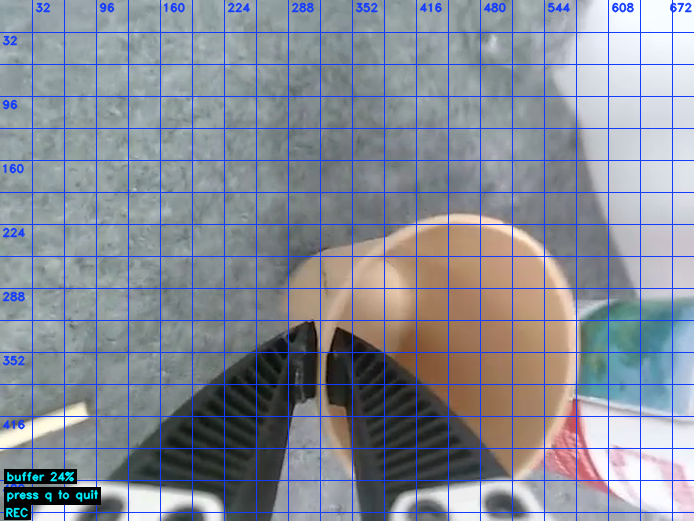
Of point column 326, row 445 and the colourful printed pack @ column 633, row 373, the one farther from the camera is point column 326, row 445.
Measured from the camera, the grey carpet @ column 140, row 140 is 18.8 centimeters away.
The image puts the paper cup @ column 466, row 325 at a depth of 18.5 centimeters.
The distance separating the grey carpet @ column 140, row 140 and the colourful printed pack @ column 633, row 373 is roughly 18.2 centimeters.
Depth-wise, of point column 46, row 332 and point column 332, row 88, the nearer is point column 46, row 332.
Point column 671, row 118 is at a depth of 22.8 centimeters.
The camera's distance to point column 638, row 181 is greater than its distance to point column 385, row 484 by 16.7 centimeters.
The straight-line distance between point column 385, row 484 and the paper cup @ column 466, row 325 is 11.0 centimeters.
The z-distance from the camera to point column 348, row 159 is 21.9 centimeters.
